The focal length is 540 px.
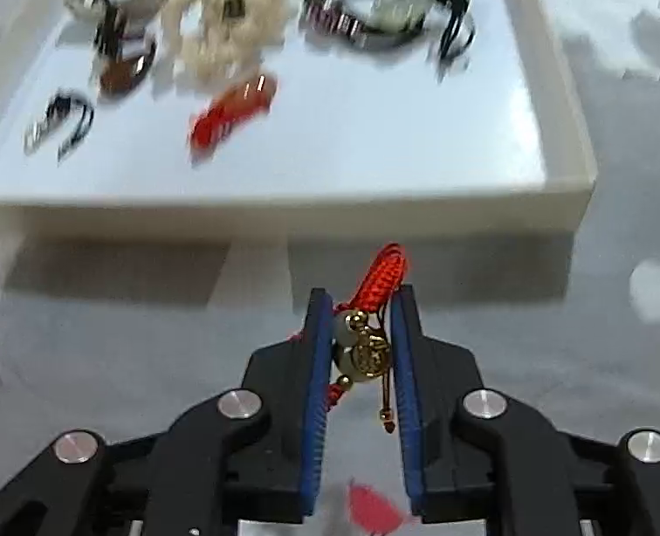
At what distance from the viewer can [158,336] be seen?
0.211 meters

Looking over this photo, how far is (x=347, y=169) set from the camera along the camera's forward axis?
23.3cm

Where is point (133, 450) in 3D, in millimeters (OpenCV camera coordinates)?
(-29, 28, 73)

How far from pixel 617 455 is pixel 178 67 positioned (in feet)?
0.946

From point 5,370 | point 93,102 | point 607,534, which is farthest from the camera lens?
point 93,102

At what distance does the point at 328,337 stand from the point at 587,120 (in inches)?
7.45

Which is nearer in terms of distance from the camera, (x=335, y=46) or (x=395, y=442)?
(x=395, y=442)

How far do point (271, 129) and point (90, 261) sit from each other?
4.21 inches

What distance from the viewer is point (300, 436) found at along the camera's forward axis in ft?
0.249

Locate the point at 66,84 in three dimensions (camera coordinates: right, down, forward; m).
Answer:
(-0.168, -0.108, 0.296)

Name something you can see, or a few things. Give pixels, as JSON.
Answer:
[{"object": "red cord charm", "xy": [367, 348]}]

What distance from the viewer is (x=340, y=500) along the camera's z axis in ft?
0.567

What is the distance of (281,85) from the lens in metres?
0.263

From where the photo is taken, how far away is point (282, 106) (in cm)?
25.6

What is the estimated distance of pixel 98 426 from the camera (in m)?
0.196

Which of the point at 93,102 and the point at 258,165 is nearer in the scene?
the point at 258,165

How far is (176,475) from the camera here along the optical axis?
0.210ft

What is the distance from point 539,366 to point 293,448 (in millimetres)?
134
